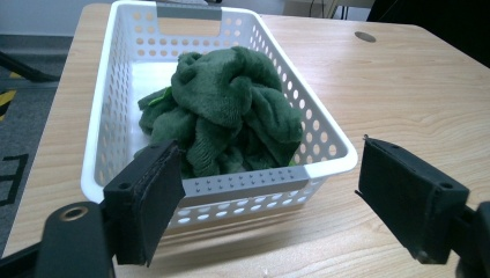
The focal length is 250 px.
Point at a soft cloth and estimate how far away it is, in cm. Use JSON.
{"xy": [223, 110], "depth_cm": 16.7}
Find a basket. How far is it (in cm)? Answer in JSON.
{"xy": [141, 50], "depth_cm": 31.8}
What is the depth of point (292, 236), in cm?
20.5
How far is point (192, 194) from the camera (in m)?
0.135
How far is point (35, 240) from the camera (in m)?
0.170
